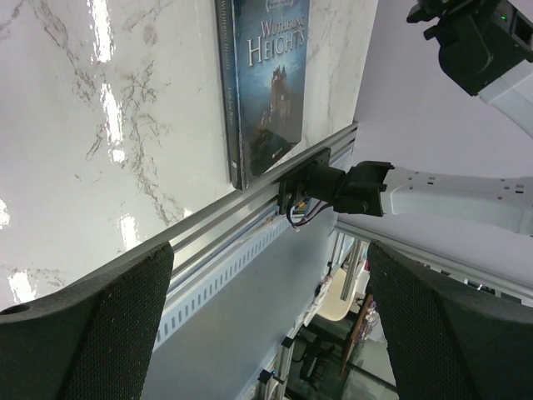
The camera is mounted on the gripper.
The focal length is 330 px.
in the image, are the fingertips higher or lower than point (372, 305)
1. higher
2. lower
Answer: 1.
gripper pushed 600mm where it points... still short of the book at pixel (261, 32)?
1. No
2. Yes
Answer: 1.
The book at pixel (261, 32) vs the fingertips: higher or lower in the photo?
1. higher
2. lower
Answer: 1.
